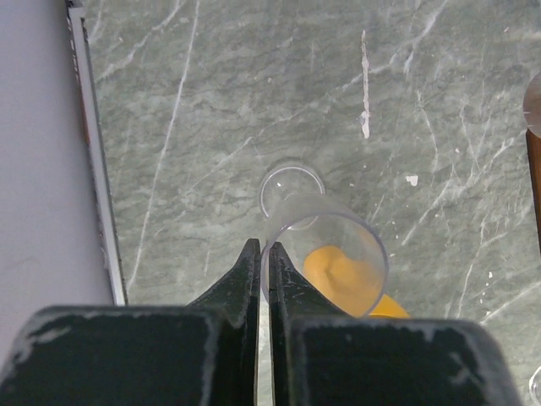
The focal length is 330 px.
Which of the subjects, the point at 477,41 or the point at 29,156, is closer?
the point at 29,156

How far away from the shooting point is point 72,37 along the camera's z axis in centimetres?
35.5

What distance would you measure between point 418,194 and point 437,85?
110 millimetres

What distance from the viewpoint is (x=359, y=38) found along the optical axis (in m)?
0.326

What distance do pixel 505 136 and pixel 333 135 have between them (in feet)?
0.572

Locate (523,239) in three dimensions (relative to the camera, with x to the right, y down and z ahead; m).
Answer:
(0.269, 0.037, 0.347)

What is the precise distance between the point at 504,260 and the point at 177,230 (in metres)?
0.354

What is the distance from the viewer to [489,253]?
0.350 metres

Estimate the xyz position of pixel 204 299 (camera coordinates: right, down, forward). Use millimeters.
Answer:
(-17, 24, 85)

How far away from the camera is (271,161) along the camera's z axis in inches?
13.66

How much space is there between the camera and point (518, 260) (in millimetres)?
350

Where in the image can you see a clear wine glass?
(325, 241)

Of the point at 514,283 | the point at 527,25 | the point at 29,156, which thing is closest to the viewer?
the point at 29,156

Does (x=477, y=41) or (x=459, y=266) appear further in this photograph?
(x=459, y=266)

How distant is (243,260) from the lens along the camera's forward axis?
0.114 m

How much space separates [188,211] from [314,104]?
17.3cm

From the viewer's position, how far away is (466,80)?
32.7 cm

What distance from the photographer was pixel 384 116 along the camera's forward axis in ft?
1.101
